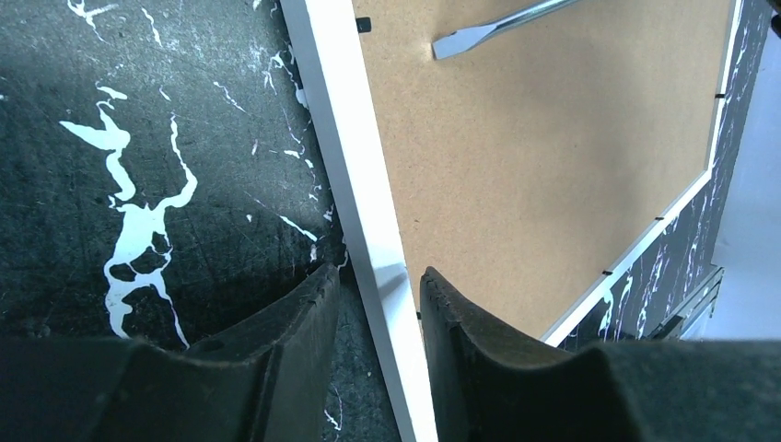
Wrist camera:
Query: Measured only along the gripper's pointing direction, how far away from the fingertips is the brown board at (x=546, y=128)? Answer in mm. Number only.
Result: 95
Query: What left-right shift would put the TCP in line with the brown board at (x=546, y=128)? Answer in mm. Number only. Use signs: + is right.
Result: +90
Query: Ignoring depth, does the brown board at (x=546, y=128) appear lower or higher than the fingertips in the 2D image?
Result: higher
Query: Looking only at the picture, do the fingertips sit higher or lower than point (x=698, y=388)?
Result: higher
